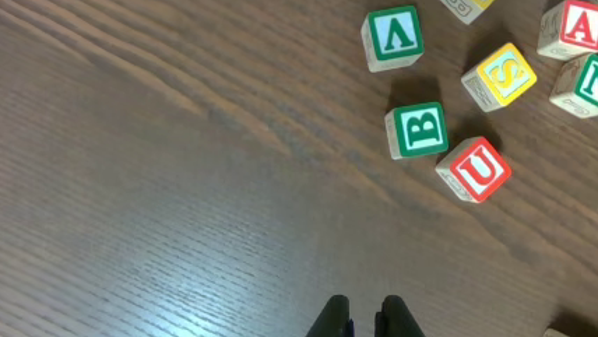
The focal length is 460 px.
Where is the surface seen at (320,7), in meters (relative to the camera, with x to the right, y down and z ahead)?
(0.015, -0.106, 0.298)

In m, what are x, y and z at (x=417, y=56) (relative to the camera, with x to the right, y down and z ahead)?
(0.072, -0.069, 0.271)

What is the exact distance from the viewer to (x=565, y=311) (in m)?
0.293

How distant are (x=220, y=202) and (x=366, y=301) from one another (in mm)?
114

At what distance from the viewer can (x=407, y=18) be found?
0.875 feet

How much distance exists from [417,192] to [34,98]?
0.246 metres

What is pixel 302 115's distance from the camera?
0.297 metres

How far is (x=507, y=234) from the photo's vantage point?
11.58 inches

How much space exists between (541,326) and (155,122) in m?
0.290

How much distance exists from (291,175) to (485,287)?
0.151 m

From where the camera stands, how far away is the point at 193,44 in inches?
11.76

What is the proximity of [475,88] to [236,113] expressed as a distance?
0.510 feet

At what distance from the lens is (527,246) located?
0.294 meters

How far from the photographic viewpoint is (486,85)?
267 mm

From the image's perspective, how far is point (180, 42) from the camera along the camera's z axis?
11.77 inches

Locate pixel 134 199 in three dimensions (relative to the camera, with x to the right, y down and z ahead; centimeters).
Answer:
(-10.1, 1.9, 29.8)

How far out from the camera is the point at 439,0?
0.296 metres

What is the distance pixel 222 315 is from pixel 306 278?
5.7 centimetres
